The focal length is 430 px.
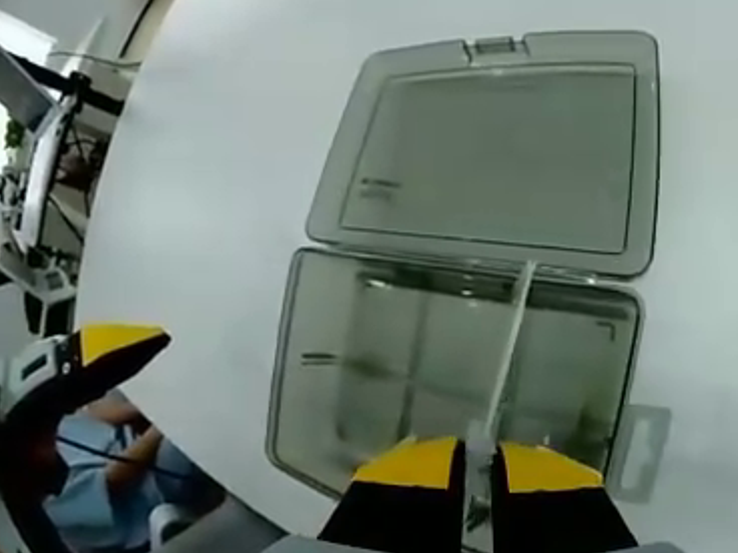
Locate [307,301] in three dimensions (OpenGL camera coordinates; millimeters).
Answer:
(-31, -13, -214)

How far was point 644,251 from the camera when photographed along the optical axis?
0.12 m

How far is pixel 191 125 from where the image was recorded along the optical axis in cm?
41.5

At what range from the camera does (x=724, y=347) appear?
0.415 feet

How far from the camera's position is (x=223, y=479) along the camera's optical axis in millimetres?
302

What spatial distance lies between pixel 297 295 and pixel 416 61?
0.451ft

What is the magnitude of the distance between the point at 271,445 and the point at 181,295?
0.688 feet

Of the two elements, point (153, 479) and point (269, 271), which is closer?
point (269, 271)

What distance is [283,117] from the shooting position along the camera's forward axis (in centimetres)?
31.3

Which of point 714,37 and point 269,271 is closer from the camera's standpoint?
point 714,37

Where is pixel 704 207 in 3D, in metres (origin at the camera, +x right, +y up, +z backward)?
(0.142, 0.029, -0.138)

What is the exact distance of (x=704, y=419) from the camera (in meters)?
0.13

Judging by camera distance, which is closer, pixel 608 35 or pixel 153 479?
pixel 608 35

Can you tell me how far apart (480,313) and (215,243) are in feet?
0.77

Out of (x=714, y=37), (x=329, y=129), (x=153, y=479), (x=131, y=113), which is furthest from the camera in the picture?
(x=153, y=479)

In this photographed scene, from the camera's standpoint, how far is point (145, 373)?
400 mm

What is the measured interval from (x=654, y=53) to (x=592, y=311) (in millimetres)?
119

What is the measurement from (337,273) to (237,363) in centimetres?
12.9

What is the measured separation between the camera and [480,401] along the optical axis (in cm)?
18.8

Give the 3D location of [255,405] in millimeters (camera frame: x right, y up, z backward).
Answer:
(-83, -89, -283)

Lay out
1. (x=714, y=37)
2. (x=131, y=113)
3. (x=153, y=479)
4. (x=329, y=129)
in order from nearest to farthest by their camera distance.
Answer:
(x=714, y=37)
(x=329, y=129)
(x=131, y=113)
(x=153, y=479)

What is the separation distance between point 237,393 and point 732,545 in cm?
31.5

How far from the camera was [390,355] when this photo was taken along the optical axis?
221mm
